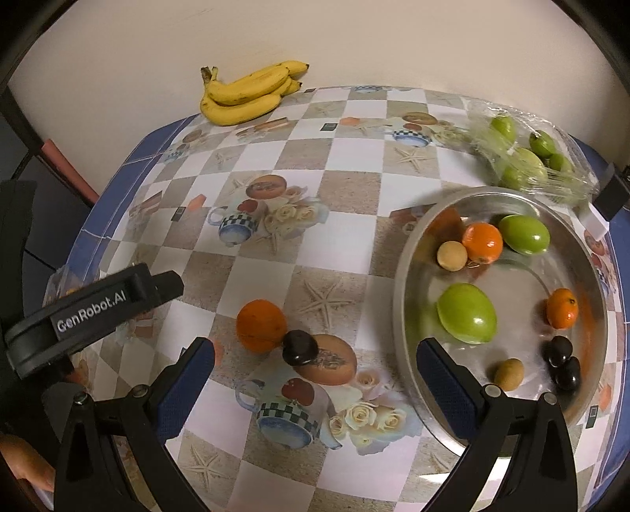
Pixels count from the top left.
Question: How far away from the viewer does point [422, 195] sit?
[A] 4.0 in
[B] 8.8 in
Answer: [B]

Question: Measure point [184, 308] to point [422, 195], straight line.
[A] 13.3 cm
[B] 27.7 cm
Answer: [B]

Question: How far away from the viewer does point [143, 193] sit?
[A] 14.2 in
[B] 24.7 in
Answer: [A]

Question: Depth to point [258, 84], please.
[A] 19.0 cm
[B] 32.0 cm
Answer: [B]

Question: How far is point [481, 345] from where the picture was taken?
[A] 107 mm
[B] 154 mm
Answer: [B]

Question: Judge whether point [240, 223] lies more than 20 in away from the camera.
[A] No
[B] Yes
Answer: [A]

